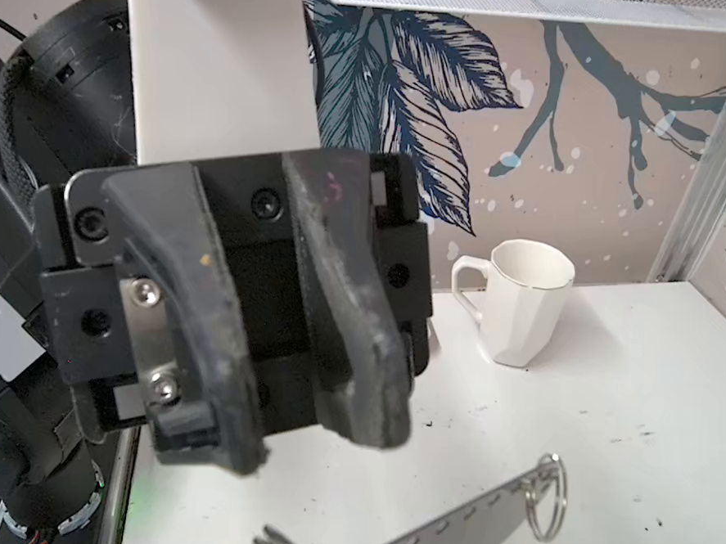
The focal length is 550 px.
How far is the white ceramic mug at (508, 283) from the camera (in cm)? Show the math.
Actual size ≈ 12.4 cm
Opposite edges: (482, 353), (526, 240)
Size in pixels = √((526 − 482)² + (353 − 240)²) = 121 px
Depth = focal length × actual size ÷ size in pixels = 550 × 12.4 ÷ 121 = 56.4 cm
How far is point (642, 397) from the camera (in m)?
0.591
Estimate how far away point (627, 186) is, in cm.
74.7
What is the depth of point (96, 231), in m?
0.129
